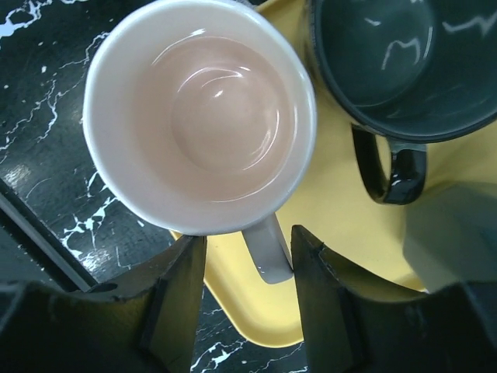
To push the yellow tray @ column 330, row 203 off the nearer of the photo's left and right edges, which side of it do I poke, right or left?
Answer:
left
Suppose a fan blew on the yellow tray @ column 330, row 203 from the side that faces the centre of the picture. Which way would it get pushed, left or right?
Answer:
right
